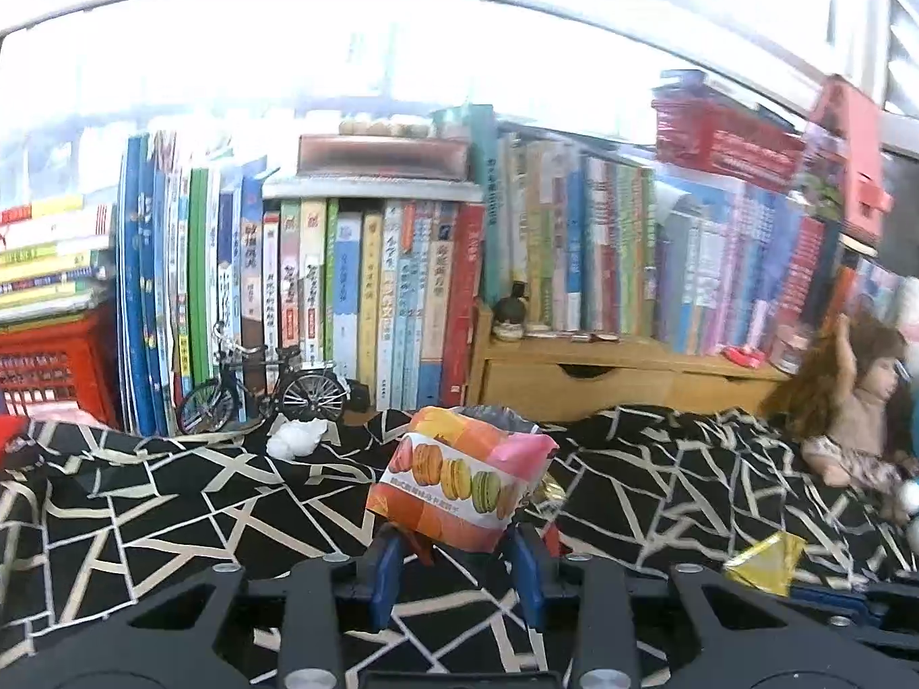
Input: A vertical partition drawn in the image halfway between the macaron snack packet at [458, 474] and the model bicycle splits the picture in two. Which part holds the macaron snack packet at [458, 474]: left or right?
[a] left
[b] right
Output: b
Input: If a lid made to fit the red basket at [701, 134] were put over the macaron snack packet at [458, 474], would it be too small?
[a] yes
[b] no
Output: b
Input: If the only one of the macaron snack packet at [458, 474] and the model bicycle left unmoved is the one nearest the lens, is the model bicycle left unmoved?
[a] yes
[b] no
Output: b
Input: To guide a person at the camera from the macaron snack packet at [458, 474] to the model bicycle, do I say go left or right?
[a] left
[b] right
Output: a
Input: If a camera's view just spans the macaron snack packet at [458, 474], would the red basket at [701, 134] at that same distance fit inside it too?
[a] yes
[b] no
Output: b
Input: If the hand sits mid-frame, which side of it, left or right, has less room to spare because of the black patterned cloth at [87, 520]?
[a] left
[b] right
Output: a
